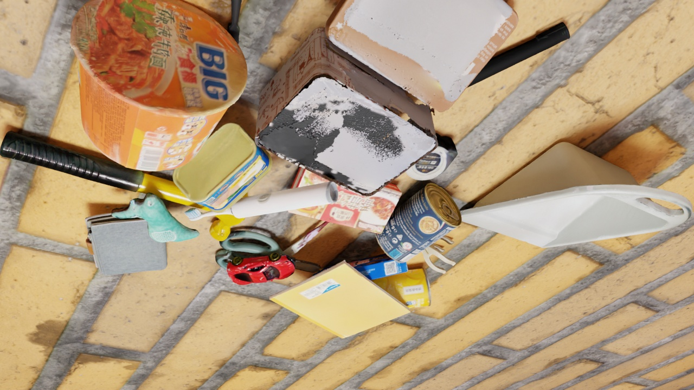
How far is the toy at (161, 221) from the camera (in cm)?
65.3
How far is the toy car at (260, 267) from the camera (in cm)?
77.8
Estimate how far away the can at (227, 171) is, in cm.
58.2
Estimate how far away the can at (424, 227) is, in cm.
74.4
